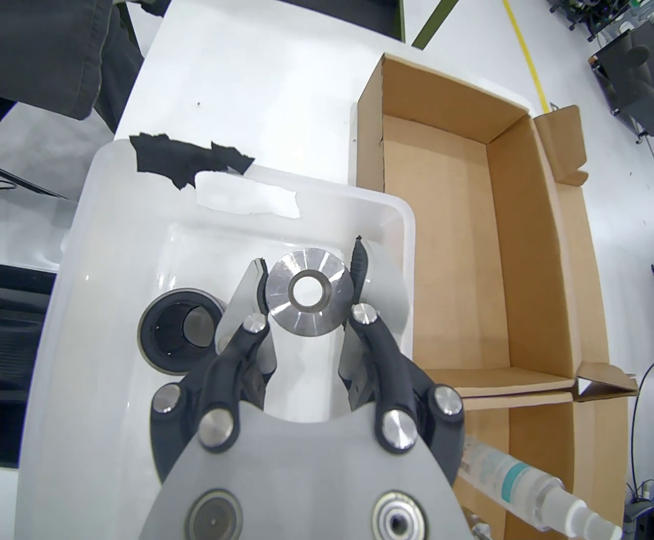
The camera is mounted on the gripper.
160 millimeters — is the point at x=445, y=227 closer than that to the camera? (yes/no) no
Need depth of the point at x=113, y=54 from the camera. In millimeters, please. 354 millimeters
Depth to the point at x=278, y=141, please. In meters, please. 0.271 meters
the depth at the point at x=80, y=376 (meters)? 0.143 meters
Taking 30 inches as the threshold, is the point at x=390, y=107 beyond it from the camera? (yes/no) no
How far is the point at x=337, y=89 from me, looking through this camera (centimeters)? 30.6 centimeters
